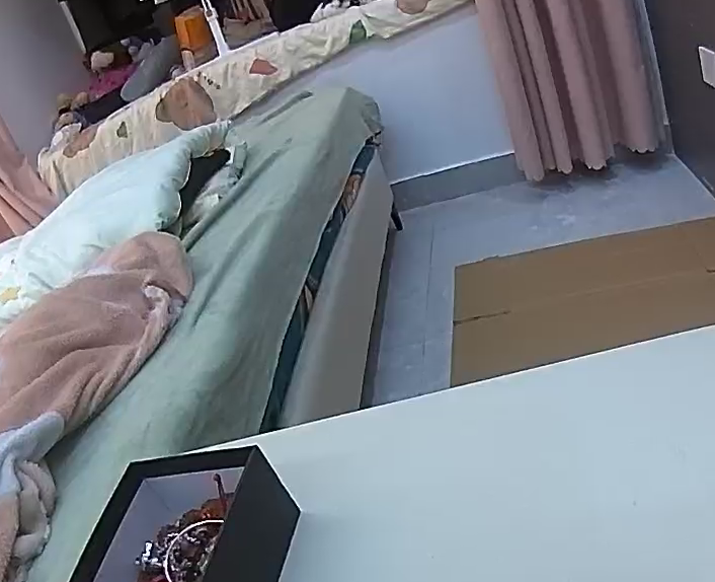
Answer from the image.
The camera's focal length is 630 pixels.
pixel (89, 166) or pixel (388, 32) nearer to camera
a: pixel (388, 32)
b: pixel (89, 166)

a: pixel (388, 32)

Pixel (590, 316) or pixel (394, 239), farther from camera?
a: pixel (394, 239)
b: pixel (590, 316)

a: pixel (394, 239)

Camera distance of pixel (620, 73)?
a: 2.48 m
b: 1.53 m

b: 1.53 m

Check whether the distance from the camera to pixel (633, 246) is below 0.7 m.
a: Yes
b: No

b: No

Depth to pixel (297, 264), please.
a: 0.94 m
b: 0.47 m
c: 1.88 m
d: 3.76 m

a: 0.94 m

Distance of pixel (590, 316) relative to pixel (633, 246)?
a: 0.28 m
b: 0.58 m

a: 0.28 m

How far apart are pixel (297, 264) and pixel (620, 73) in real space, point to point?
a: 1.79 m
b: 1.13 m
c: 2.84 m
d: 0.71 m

b: 1.13 m

